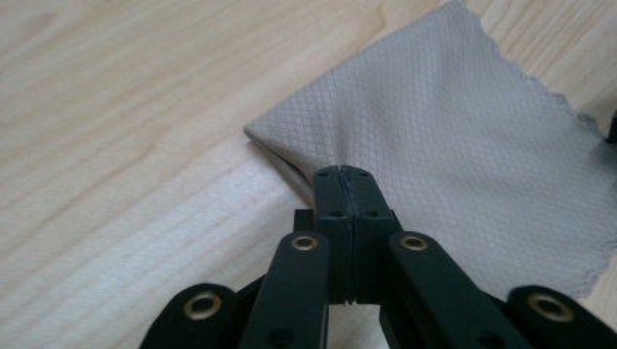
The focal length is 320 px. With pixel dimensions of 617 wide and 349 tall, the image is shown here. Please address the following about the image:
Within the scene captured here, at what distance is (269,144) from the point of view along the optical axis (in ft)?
0.36

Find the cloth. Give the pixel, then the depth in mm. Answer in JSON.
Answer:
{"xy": [450, 146], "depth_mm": 116}

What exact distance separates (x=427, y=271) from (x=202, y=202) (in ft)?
0.28

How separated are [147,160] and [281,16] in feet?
0.32

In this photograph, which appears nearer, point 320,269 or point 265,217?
point 320,269

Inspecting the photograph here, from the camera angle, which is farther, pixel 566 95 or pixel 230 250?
pixel 566 95

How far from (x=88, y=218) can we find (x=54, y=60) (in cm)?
8.2

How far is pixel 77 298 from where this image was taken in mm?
102

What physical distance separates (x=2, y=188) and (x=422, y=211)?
0.494 ft

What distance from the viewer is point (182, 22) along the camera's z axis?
156 mm

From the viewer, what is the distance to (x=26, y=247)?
107mm

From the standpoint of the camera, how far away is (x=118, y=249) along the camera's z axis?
109mm

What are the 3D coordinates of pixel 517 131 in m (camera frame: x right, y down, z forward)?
(0.090, -0.019, 0.136)

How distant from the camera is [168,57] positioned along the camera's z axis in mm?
146

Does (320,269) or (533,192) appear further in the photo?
(533,192)

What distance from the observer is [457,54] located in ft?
0.47

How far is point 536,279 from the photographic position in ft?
0.32

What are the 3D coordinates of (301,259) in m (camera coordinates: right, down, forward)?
(-0.001, 0.017, 0.064)
